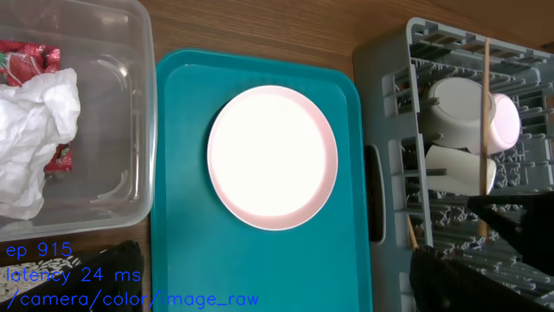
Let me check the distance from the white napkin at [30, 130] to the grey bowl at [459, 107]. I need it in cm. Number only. 51.1
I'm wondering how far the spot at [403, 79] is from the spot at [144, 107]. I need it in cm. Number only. 33.8
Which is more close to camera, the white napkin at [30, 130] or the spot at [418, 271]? spot at [418, 271]
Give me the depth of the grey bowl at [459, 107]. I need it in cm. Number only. 41.7
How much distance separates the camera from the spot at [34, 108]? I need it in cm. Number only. 22.9
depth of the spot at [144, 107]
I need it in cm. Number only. 22.5
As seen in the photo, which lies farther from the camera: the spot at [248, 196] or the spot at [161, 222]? spot at [248, 196]
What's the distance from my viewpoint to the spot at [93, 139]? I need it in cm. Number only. 29.2
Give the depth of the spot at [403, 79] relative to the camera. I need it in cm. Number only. 39.5
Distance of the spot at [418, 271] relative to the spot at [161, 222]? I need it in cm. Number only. 28.4
